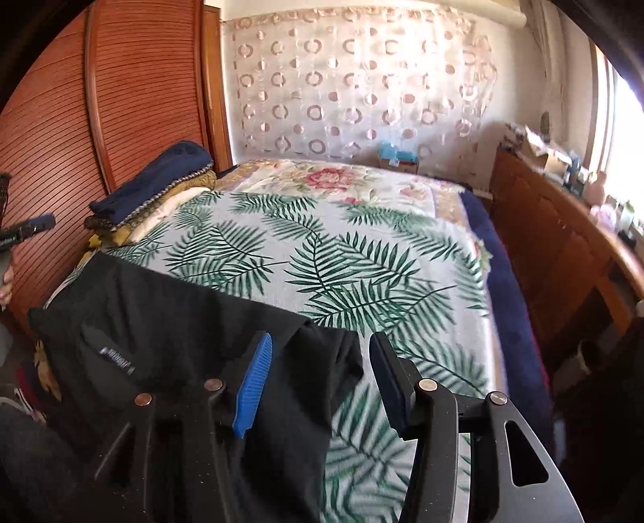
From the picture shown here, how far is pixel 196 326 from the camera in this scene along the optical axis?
0.692ft

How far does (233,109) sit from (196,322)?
227.6 centimetres

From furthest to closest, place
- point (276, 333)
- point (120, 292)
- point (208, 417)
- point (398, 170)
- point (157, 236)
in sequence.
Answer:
point (398, 170) → point (157, 236) → point (120, 292) → point (276, 333) → point (208, 417)

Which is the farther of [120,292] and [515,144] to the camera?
[515,144]

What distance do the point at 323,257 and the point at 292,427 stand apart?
185 mm

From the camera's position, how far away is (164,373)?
0.172 metres

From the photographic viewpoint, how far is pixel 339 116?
1666 millimetres

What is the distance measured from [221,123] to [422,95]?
167.6 cm

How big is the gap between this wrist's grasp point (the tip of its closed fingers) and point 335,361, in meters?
0.051

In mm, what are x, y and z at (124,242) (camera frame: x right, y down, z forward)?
(-351, -60, 340)

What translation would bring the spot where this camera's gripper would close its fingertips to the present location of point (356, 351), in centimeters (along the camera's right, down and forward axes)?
(2.6, 2.3, 5.8)

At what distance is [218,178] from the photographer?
1146 millimetres

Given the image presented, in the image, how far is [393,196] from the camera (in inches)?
40.79

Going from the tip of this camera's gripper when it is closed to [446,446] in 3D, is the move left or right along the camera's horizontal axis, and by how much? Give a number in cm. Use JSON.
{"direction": "right", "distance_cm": 3.1}

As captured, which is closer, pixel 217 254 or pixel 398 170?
pixel 217 254

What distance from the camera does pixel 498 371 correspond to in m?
0.371

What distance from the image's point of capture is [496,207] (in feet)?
4.861

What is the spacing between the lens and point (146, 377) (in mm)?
165

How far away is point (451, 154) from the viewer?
61.76 inches

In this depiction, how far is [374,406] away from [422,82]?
6.596ft

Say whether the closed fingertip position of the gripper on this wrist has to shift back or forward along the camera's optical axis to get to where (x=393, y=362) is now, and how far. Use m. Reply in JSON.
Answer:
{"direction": "back", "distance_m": 0.041}

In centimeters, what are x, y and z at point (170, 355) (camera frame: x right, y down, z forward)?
(-13.6, 7.2, 18.6)

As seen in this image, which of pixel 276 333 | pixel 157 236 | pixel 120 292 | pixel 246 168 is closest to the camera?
pixel 276 333

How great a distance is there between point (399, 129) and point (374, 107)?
0.862 feet

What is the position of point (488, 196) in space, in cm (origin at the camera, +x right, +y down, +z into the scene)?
(132.1, -62.5, 156.7)

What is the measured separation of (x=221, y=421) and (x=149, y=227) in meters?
0.425

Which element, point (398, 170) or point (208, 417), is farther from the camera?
point (398, 170)
